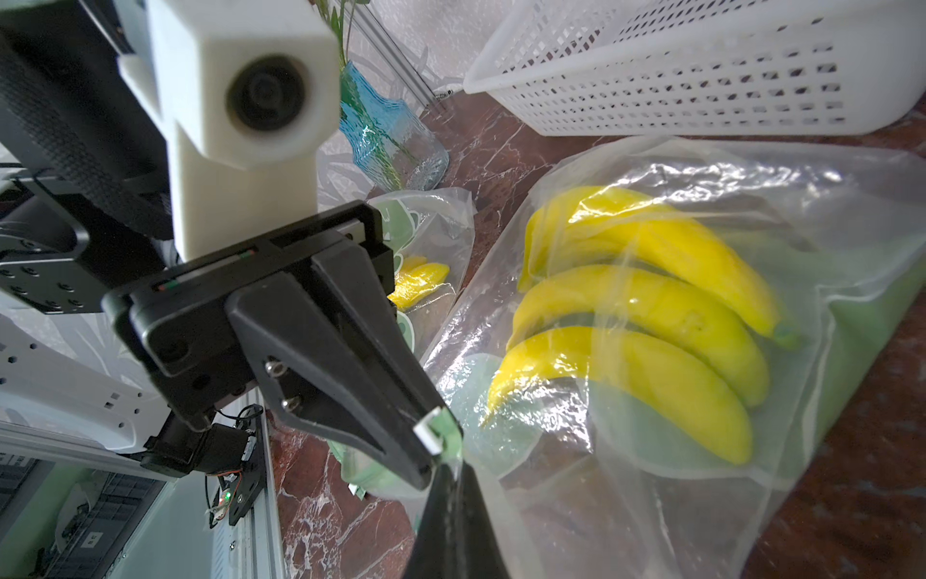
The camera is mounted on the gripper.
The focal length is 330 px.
For alignment with the white basket at x=702, y=75, what lateral step should the arm take in centimetres? Reply in plain English.
The lateral shift required before the jaws line up with the white basket at x=702, y=75 is 14.2cm right.

Would the white basket at x=702, y=75 remain out ahead of the end effector after it moves 7.1cm forward? Reply YES or NO.
YES

